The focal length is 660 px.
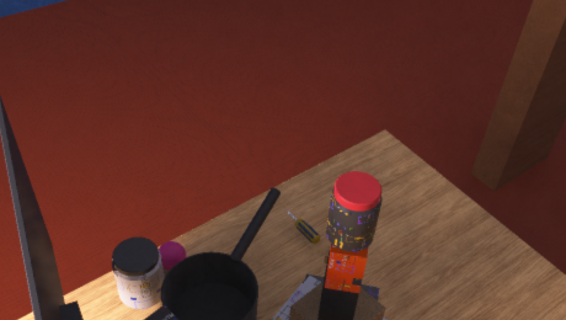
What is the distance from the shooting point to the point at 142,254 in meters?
1.165

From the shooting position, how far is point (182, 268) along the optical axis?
1.197 meters

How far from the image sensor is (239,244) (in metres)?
1.212

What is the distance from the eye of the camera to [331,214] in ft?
3.112

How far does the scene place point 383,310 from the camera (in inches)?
44.61

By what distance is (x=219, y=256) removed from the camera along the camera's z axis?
1.205 m

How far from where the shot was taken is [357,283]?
3.338 feet

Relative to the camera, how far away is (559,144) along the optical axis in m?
2.716

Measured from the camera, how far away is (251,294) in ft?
3.973
